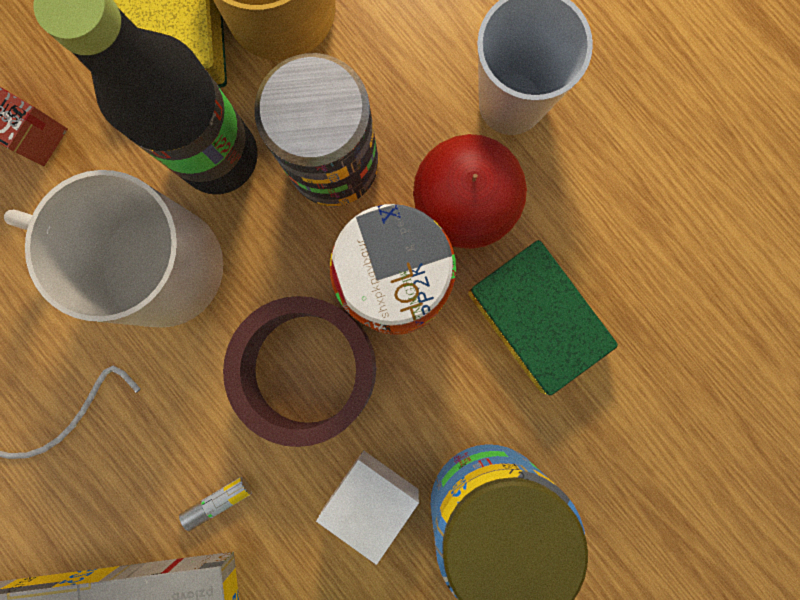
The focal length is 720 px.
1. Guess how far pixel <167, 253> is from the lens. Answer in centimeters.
Roughly 52.4 cm
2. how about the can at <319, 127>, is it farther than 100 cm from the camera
No
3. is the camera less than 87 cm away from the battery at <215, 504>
Yes
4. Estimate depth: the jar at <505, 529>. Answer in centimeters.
Roughly 37.9 cm
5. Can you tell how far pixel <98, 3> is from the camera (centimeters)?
Roughly 30.2 cm
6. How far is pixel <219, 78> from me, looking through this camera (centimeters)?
Roughly 52.0 cm
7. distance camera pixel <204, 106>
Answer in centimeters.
Roughly 40.1 cm
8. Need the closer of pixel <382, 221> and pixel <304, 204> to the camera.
Pixel <382, 221>
